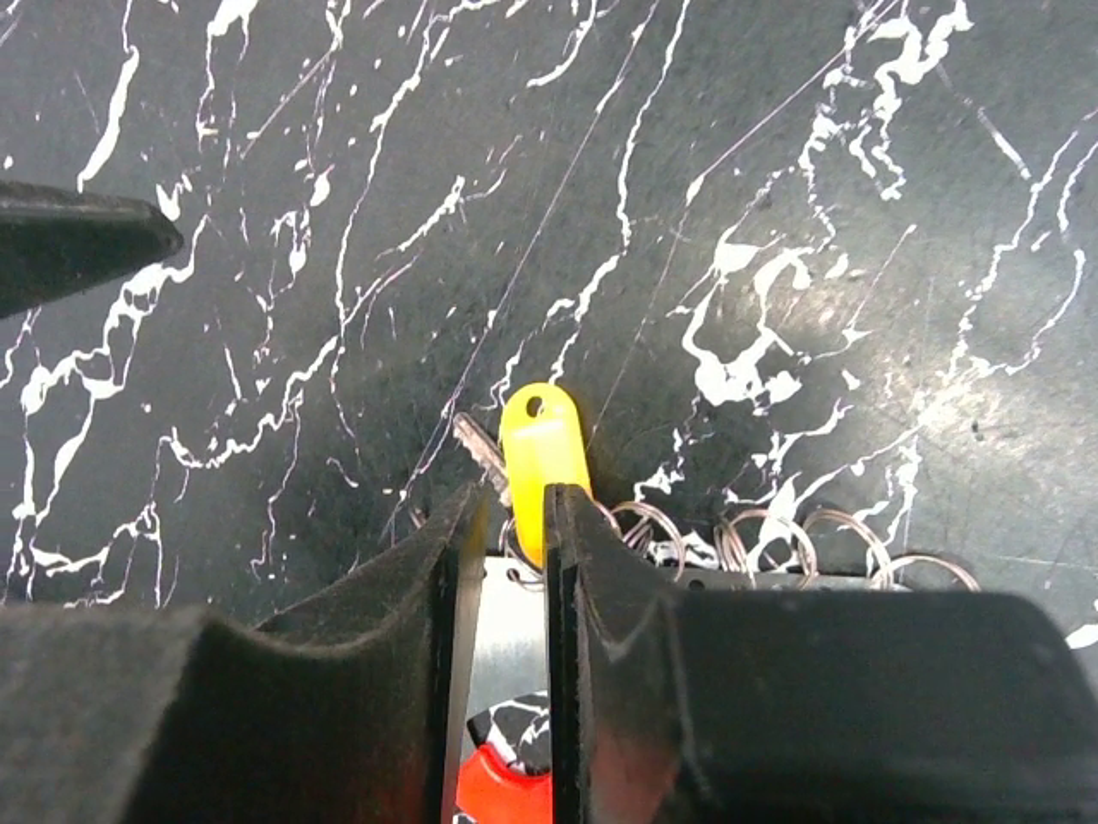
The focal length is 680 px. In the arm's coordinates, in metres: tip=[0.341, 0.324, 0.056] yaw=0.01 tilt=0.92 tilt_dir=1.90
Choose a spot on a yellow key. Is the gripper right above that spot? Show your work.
Yellow key: pixel (539, 428)
Where the gripper would land: (568, 477)
Offset right in the image ≈ -0.005 m
Offset up in the image ≈ 0.014 m
Image right, in the arm's axes = (cos(yaw), sin(yaw)) = (cos(0.01), sin(0.01)) = (1.000, 0.010)
Image up, in the arm's axes = (-sin(yaw), cos(yaw)) = (-0.010, 1.000)
Move = offset right · image right + offset up · image up = -0.005 · (1.000, 0.010) + 0.014 · (-0.010, 1.000) = (-0.005, 0.014) m
New position = tip + move = (0.341, 0.324) + (-0.005, 0.014) = (0.336, 0.338) m
Length of the move = √((-0.005)² + 0.014²) = 0.015 m
Lined up (within 0.02 m)? 0.015 < 0.02, so yes
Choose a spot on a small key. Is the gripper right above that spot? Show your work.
Small key: pixel (470, 436)
Where the gripper would land: (568, 477)
Offset right in the image ≈ -0.029 m
Offset up in the image ≈ 0.011 m
Image right, in the arm's axes = (cos(yaw), sin(yaw)) = (cos(0.01), sin(0.01)) = (1.000, 0.010)
Image up, in the arm's axes = (-sin(yaw), cos(yaw)) = (-0.010, 1.000)
Move = offset right · image right + offset up · image up = -0.029 · (1.000, 0.010) + 0.011 · (-0.010, 1.000) = (-0.029, 0.011) m
New position = tip + move = (0.341, 0.324) + (-0.029, 0.011) = (0.312, 0.335) m
Length of the move = √((-0.029)² + 0.011²) = 0.031 m
Lined up (within 0.02 m)? 0.031 ≥ 0.02, so no
